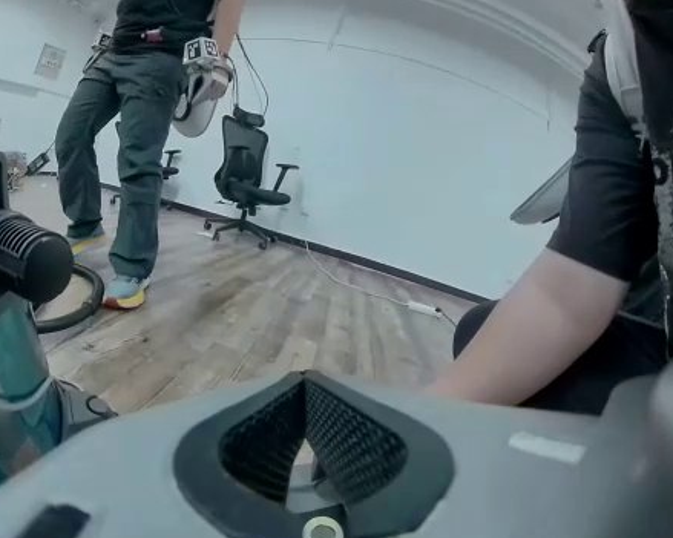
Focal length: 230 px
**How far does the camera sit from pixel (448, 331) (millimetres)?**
Estimated at 1312 mm.

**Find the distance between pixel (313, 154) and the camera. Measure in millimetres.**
Approximately 2142 mm.

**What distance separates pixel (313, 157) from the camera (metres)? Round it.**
2.15 m.

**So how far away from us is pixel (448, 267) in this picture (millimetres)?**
2334 mm, roughly.

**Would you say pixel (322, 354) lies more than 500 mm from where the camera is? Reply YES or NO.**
YES

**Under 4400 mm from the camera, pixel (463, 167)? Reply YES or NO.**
YES

